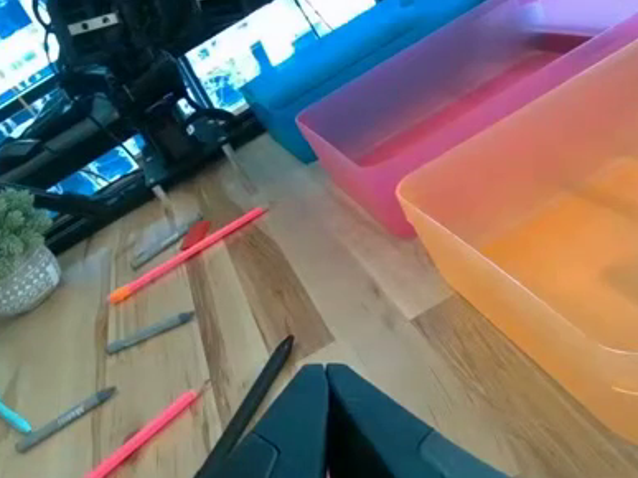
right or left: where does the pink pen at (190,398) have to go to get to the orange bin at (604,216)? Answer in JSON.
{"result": "right"}
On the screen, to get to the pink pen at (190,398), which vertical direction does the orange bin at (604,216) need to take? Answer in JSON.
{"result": "down"}
